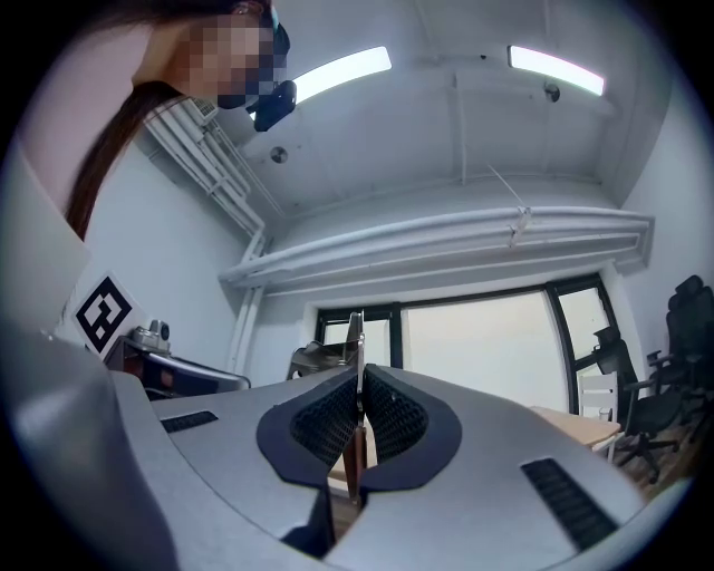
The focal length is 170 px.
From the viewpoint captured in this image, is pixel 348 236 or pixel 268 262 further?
pixel 268 262

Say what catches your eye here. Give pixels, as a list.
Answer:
- utensil [355,332]

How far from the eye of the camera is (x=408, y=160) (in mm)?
1679

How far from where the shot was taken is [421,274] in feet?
4.79

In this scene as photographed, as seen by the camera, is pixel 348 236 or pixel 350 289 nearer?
pixel 348 236

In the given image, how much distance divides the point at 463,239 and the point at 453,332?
86.0cm

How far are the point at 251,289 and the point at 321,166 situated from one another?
5.691 feet

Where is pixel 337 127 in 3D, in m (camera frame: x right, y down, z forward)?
(-0.291, -1.666, 1.408)

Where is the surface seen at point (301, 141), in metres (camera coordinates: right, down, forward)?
(-0.716, -1.621, 1.513)

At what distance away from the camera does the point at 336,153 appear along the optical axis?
165.2 cm

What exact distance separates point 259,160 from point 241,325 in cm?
203.3

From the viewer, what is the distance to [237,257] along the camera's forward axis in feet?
6.56

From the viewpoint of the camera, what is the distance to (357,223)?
6.266ft

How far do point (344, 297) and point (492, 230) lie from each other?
1.39m

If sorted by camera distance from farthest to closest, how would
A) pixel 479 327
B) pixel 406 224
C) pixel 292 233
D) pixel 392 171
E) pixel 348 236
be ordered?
1. pixel 292 233
2. pixel 392 171
3. pixel 479 327
4. pixel 348 236
5. pixel 406 224

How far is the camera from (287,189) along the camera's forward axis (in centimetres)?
203.6

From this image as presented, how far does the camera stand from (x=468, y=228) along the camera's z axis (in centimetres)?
99.3

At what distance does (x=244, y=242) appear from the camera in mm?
2133
